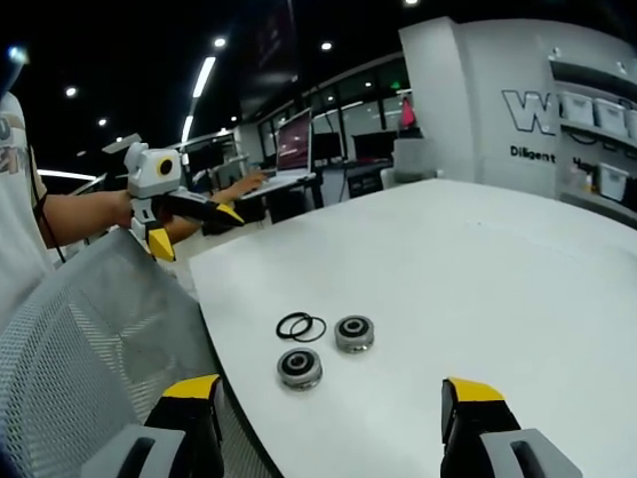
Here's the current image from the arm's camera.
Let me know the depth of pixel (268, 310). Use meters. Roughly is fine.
0.3 meters.

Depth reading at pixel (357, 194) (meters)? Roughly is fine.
2.2 meters.

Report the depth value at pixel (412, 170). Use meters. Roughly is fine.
2.0 meters.

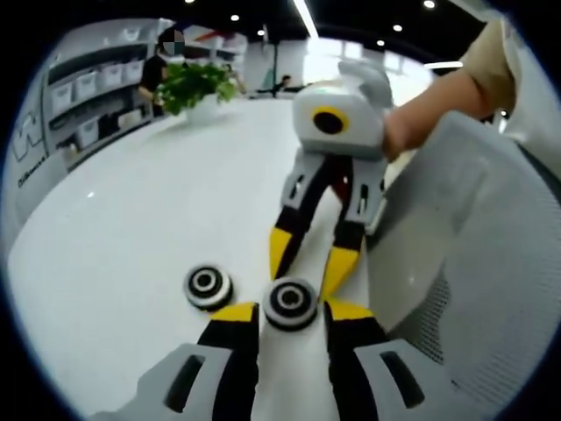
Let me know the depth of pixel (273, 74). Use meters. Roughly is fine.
1.6 meters.

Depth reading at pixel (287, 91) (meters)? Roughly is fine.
3.0 meters.

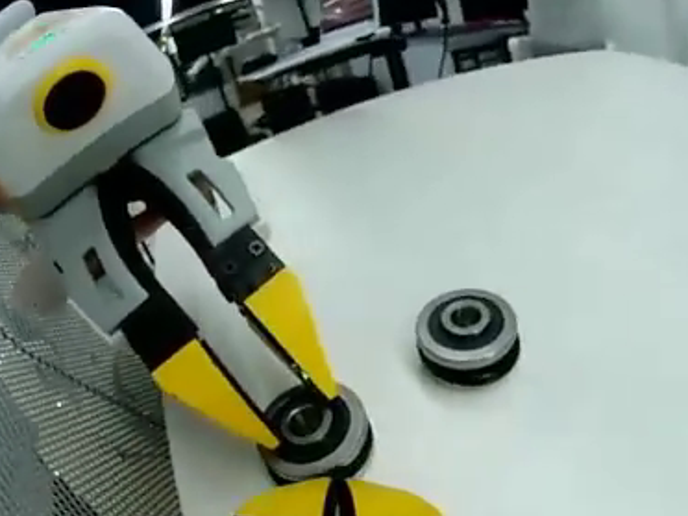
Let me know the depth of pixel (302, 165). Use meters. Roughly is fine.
0.4 meters.

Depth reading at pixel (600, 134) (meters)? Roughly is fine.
0.3 meters.

